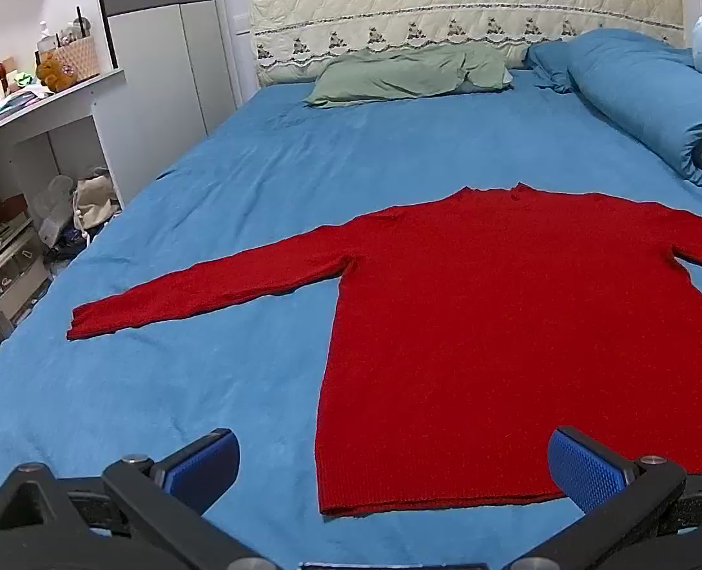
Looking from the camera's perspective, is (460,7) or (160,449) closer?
(160,449)

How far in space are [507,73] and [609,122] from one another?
47.9 centimetres

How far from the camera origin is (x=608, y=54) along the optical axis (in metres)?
1.02

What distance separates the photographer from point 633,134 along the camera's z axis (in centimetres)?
88.7

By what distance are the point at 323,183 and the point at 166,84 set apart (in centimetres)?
92.0

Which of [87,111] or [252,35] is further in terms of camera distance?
[252,35]

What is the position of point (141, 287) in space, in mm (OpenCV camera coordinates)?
(-315, -1, 674)

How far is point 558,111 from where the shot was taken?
1.15 m

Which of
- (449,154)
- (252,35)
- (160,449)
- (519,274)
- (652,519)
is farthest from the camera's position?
(252,35)

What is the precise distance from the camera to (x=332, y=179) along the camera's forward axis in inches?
36.23

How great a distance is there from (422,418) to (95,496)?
33.8cm

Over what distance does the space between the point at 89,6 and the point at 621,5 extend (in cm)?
182.4

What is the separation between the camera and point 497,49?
4.865 feet

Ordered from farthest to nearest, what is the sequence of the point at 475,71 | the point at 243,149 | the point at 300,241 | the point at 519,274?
the point at 475,71
the point at 243,149
the point at 300,241
the point at 519,274

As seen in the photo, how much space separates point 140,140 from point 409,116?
78.1 cm

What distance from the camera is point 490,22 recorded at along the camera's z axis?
158.6cm

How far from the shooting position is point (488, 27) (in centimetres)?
159.8

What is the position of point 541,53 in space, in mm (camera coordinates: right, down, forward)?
(657, -845, 1473)

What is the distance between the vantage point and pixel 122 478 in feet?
0.28

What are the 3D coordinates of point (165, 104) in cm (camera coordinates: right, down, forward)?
(-62.1, -60.8, 143.7)

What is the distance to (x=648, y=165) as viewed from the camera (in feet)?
2.59

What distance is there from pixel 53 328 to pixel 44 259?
0.82 metres

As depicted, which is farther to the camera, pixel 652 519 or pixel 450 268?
pixel 450 268
